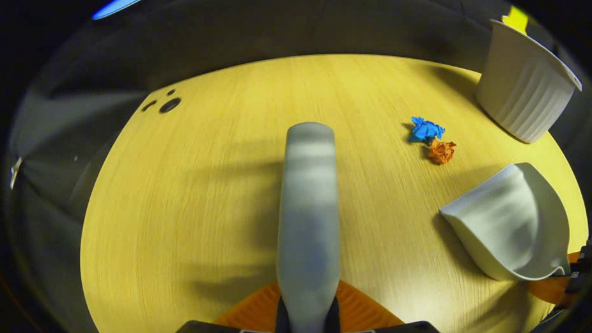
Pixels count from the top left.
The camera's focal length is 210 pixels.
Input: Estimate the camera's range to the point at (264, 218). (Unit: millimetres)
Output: Approximately 193 millimetres.
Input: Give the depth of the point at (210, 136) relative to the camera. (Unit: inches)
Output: Approximately 10.9 inches.
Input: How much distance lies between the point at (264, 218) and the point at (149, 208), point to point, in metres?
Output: Approximately 0.164 metres.
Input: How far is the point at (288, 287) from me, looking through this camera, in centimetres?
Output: Approximately 9.3 centimetres.
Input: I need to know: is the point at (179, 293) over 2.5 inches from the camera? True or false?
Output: True.
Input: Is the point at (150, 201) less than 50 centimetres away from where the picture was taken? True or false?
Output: True.
